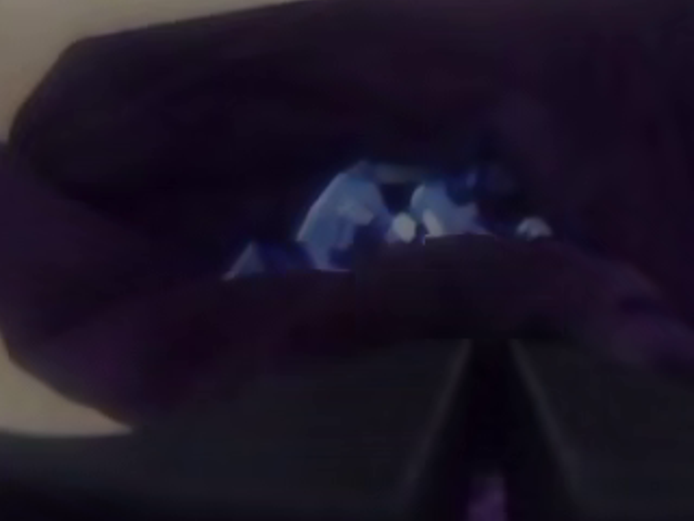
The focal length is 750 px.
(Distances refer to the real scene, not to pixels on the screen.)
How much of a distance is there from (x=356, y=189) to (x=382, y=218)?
0.82 inches

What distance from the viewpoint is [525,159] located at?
274 millimetres

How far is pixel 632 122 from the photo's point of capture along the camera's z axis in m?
0.244

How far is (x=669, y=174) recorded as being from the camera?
222mm

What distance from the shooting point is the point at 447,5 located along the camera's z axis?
0.333 m

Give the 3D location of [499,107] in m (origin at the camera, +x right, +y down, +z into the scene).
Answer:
(0.061, -0.061, 0.290)

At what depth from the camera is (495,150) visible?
293mm

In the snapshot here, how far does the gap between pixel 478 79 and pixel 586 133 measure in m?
0.064

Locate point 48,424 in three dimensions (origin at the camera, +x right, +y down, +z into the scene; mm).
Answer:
(-176, 99, 406)

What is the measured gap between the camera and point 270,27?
40.2 cm

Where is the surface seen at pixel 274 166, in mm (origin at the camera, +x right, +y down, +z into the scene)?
(-37, -46, 371)

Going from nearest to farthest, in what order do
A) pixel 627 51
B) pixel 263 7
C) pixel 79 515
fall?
pixel 79 515, pixel 627 51, pixel 263 7

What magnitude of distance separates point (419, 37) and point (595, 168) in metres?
0.124

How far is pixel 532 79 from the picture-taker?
286mm

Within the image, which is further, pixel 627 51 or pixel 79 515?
pixel 627 51

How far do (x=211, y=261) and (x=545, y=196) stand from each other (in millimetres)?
177

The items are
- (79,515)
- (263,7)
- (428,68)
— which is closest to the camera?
(79,515)

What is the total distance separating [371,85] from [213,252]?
0.114 metres

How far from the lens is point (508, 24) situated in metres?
0.307

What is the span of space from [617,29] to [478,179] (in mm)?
83

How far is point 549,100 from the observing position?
276 millimetres
